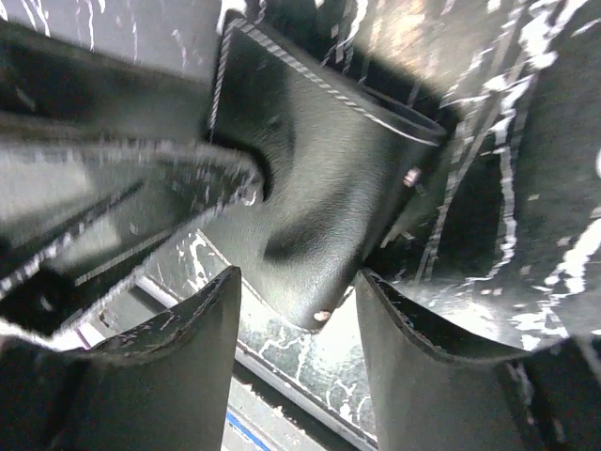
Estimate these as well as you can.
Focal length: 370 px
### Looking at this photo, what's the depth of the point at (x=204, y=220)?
11.7 cm

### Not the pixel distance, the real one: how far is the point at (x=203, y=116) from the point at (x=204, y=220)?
5.2 cm

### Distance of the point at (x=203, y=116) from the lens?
14.7 cm

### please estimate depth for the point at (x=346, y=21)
11.0 cm

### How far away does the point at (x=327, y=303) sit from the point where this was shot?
15.2 cm

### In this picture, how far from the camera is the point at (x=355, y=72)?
11.6 cm

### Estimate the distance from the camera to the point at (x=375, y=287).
11.8 cm

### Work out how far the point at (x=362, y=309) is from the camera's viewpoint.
13.2 cm

